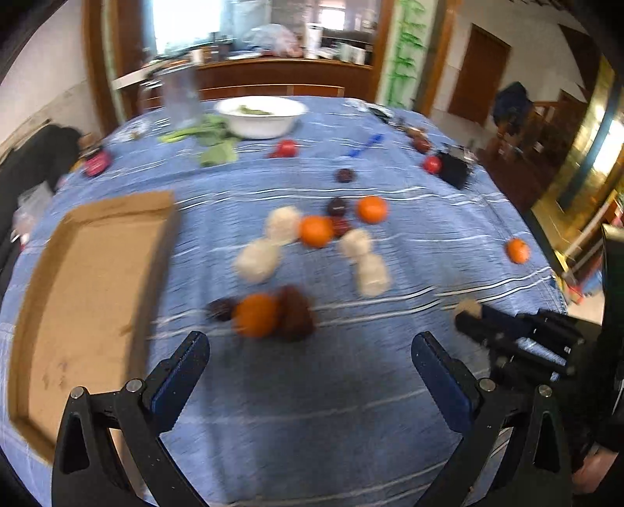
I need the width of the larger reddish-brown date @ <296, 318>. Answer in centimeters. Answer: 2.4 cm
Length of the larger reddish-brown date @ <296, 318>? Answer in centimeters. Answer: 4.2 cm
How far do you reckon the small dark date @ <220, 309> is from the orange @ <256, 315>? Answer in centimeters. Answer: 3.5 cm
